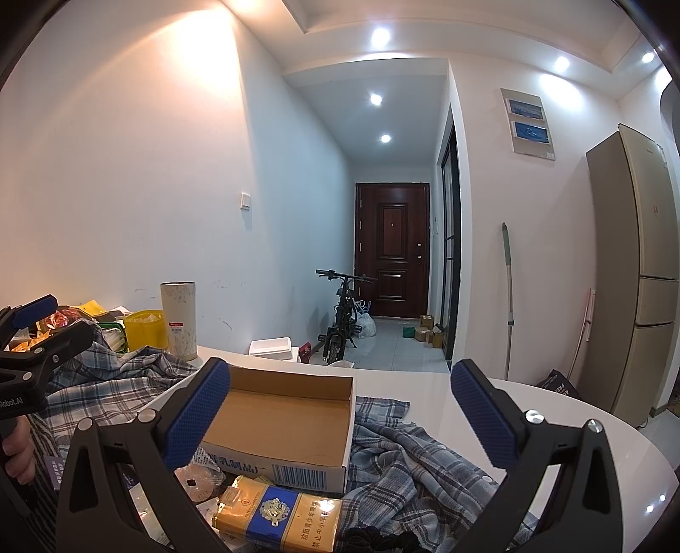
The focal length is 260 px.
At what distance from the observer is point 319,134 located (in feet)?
8.03

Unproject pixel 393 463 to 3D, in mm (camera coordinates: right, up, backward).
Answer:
(54, -176, -209)

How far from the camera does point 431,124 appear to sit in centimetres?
236.3

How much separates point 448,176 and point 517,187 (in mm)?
1579

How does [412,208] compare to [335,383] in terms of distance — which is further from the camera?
[412,208]

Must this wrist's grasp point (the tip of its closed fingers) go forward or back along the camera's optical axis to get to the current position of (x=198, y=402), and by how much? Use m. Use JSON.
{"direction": "back", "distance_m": 0.054}

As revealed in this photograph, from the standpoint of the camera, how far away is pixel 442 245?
3.14 m

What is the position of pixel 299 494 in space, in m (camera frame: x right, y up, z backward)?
(-0.030, -0.160, -0.151)

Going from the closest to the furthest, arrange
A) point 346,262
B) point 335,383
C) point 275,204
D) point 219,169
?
point 335,383, point 219,169, point 275,204, point 346,262

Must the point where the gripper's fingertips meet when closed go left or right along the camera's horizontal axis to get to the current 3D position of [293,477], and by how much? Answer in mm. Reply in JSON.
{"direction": "left", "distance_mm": 42}

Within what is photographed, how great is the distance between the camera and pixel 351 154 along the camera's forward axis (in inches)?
137.93

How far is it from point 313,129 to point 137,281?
220.4 centimetres

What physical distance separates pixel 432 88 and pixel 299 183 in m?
1.46

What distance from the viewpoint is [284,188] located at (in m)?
1.84

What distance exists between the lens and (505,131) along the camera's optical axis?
116.5 cm

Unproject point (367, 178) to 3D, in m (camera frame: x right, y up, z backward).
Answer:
(0.480, 1.766, -4.079)

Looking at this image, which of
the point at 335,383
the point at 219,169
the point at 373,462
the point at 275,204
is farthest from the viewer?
the point at 275,204

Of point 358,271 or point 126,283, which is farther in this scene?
point 358,271

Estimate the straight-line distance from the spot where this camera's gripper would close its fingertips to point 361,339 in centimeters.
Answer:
310.1

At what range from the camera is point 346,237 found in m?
3.75

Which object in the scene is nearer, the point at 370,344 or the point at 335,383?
the point at 335,383

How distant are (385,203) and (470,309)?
3.12 m

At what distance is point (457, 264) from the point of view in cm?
230.9

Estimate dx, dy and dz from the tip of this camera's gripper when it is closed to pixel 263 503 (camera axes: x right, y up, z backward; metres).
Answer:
(-0.056, -0.123, -0.006)

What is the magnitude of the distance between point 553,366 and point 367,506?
1.73 m

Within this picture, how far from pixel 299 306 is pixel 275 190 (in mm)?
1024

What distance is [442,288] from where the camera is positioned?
9.986ft
